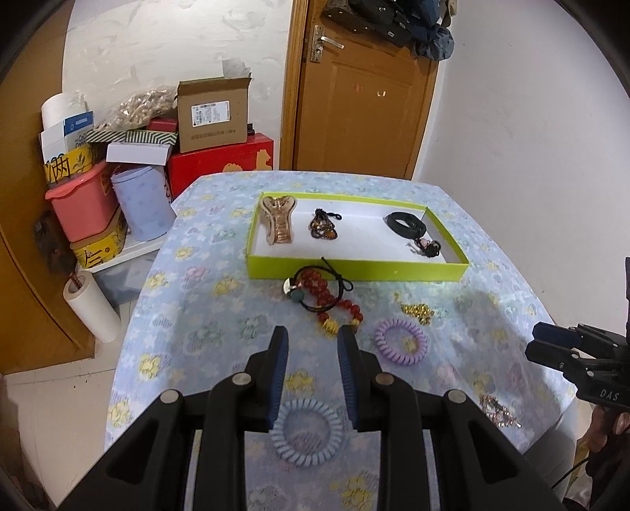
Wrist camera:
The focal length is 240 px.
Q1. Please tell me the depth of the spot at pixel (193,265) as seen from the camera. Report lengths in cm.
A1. Roughly 27 centimeters from the viewpoint.

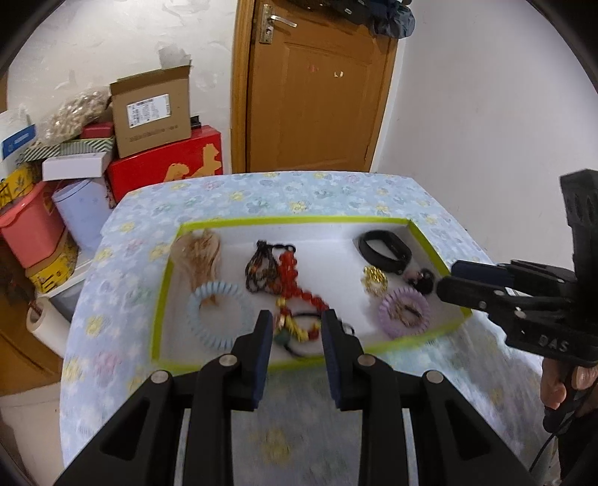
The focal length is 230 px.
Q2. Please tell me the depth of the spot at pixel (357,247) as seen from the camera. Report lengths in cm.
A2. Roughly 27 centimeters from the viewpoint.

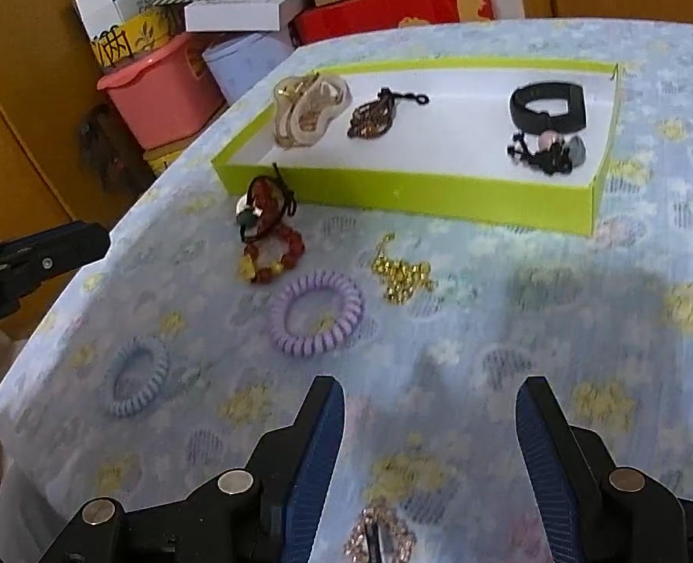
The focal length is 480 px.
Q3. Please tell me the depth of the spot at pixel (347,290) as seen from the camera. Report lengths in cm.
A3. Roughly 25 centimeters from the viewpoint.

